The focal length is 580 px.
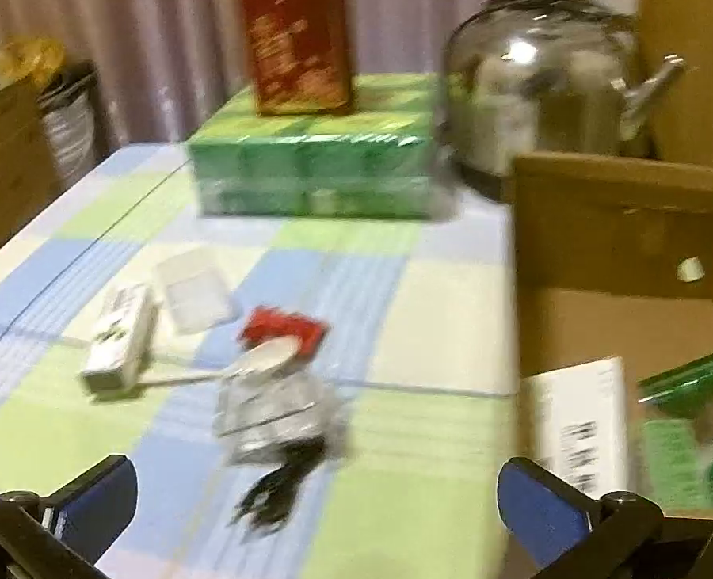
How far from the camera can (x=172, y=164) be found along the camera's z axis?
2.675ft

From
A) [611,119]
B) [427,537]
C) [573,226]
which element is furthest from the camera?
[611,119]

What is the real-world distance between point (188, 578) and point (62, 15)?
187.0 centimetres

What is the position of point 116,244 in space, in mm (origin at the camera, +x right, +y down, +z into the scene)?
(-273, -54, 637)

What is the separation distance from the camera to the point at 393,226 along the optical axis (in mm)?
622

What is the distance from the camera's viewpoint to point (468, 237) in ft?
1.966

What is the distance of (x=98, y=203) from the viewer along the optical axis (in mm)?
729

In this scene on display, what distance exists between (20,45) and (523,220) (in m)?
1.705

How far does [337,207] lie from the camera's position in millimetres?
634

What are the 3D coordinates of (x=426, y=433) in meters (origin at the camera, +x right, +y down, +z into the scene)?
(0.048, 0.097, 0.394)

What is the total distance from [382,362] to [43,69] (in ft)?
5.017

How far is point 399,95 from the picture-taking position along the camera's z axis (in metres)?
0.688

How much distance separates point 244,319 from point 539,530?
16.85 inches

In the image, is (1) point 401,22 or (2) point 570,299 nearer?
(2) point 570,299

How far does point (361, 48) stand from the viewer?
1.575 metres

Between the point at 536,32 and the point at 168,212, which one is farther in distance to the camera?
the point at 168,212

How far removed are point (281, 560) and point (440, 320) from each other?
0.811 ft

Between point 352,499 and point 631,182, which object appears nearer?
point 352,499

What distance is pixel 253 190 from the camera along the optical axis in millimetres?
640

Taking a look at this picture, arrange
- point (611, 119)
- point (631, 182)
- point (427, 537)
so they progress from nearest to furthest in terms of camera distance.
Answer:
1. point (427, 537)
2. point (631, 182)
3. point (611, 119)

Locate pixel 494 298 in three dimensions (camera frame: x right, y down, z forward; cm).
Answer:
(12.2, 0.7, 51.3)

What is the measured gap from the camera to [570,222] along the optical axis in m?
0.472

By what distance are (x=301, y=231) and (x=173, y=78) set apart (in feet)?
4.057
